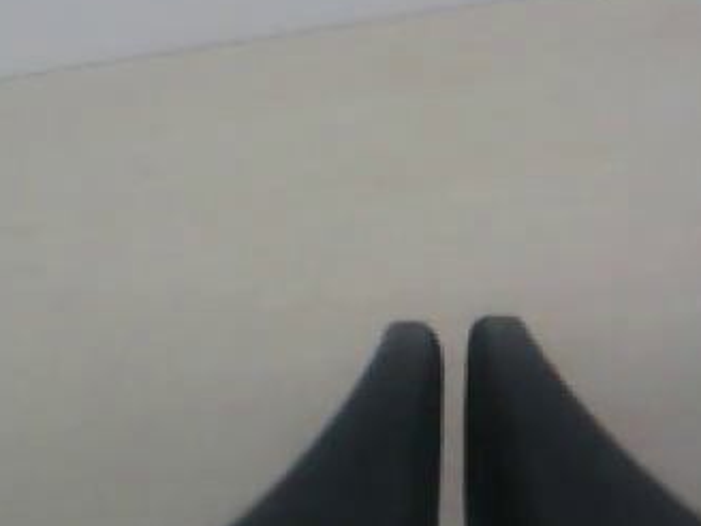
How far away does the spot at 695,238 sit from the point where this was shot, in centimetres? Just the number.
43.2
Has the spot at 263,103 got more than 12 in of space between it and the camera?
yep
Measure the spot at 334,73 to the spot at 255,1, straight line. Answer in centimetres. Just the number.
9.0
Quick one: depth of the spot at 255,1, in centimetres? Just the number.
68.6
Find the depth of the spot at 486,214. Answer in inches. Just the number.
19.0
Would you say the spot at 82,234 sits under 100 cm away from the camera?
yep
